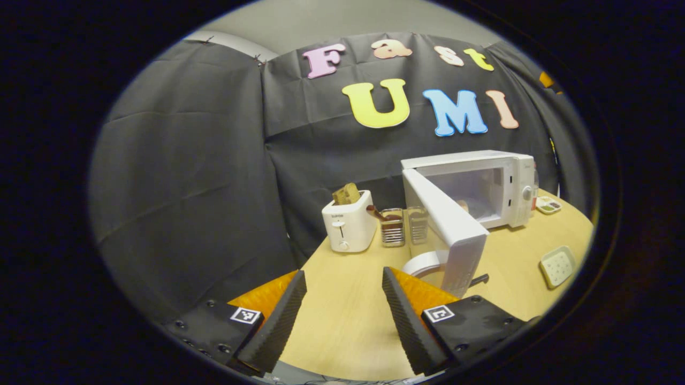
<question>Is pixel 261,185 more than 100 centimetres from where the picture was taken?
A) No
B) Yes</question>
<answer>A) No</answer>
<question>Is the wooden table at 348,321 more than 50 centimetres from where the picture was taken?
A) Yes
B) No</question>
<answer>B) No</answer>
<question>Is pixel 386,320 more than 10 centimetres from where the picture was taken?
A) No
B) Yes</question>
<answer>B) Yes</answer>
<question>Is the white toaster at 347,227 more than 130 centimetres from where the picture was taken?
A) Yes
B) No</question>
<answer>B) No</answer>
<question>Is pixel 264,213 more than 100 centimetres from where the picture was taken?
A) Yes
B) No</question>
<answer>B) No</answer>
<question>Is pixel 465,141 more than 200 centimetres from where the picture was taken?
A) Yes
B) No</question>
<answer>B) No</answer>
